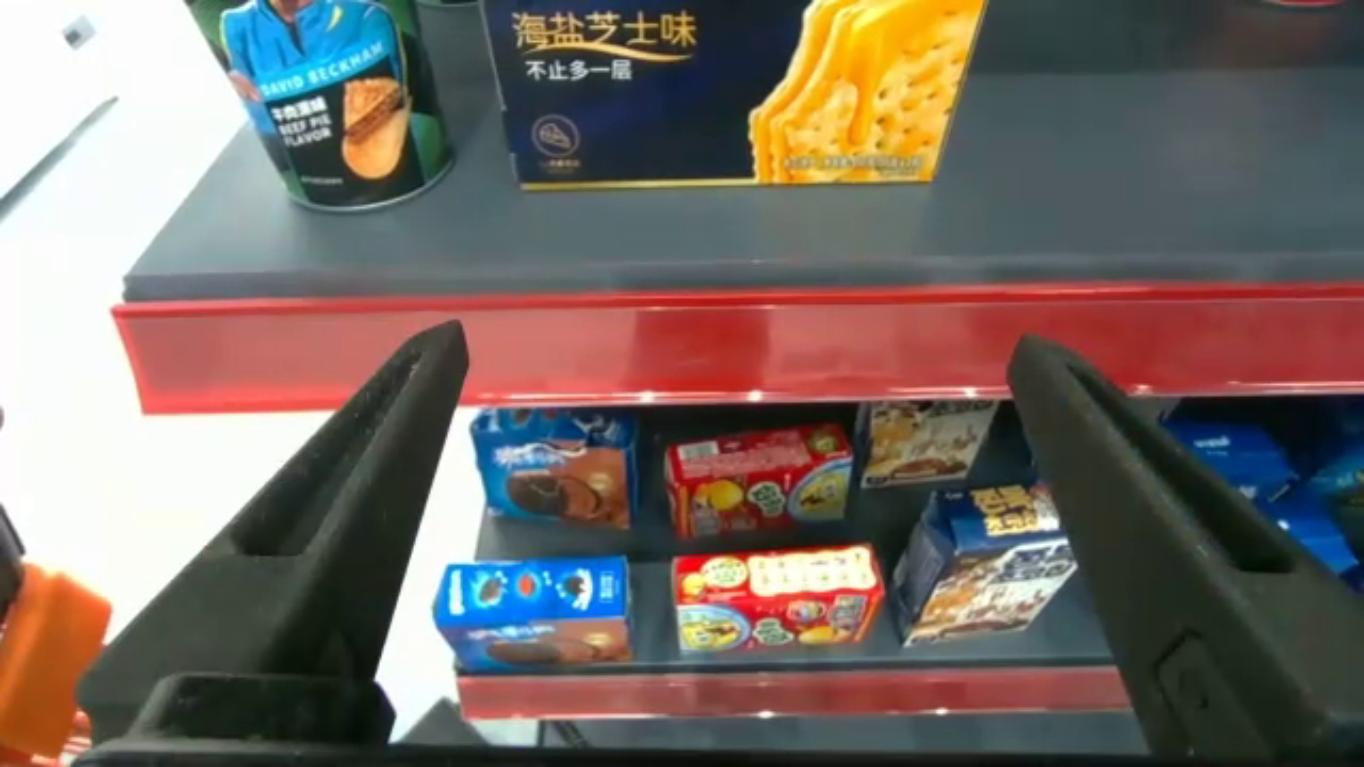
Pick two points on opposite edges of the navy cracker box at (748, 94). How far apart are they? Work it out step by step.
True size ≈ 17.4 cm
Edge pixels: (501, 94), (957, 94)
Size in pixels = 957 - 501 = 456 px
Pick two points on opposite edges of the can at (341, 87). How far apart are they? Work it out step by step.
True size ≈ 6.6 cm
Edge pixels: (248, 112), (429, 64)
Size in pixels = √((429 - 248)² + (112 - 64)²) = 187 px
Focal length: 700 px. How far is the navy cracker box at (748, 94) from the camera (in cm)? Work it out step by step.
Depth = focal length × true size / size in pixels = 700 × 17.4 / 456 = 26.7 cm
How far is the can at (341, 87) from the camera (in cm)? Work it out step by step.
Depth = focal length × true size / size in pixels = 700 × 6.6 / 187 = 24.7 cm
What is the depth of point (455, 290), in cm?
25.3
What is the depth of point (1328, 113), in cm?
33.3
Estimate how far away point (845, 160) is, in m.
0.283
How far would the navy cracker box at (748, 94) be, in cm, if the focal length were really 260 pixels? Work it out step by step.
Depth = focal length × true size / size in pixels = 260 × 17.4 / 456 = 9.9 cm
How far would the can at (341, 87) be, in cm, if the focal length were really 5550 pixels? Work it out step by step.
Depth = focal length × true size / size in pixels = 5550 × 6.6 / 187 = 195.9 cm
